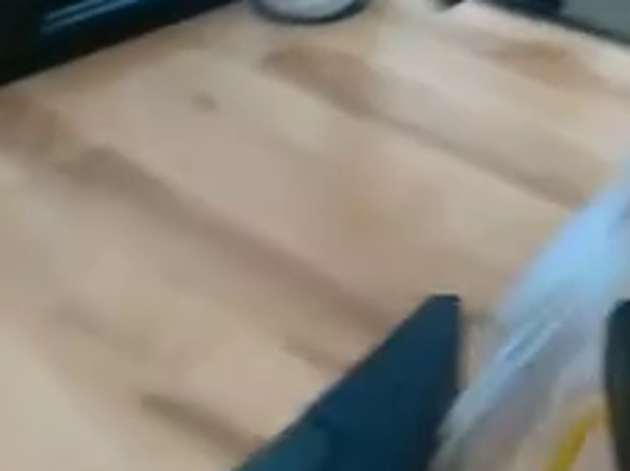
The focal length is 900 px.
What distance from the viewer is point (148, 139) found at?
1.333 feet

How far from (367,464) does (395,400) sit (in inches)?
0.44

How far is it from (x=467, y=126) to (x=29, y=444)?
0.219 m

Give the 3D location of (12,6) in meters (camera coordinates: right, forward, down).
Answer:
(-0.144, 0.456, -0.111)

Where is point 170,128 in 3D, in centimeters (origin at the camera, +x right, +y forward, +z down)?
(-6.2, 41.2, -4.8)

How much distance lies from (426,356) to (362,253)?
0.239 meters

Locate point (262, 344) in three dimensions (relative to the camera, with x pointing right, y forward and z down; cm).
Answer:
(-1.5, 29.2, 3.4)

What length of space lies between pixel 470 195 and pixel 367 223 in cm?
4.3

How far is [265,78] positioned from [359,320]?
18.7cm

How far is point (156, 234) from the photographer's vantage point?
0.346 meters

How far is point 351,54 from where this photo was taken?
46.1 cm

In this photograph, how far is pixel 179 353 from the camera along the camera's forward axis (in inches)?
11.51

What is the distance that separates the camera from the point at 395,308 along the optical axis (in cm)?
29.8

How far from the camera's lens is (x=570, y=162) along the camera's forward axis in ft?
1.184

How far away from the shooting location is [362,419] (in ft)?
0.241

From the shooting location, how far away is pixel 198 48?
1.576 feet

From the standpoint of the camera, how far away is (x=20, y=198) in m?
0.376
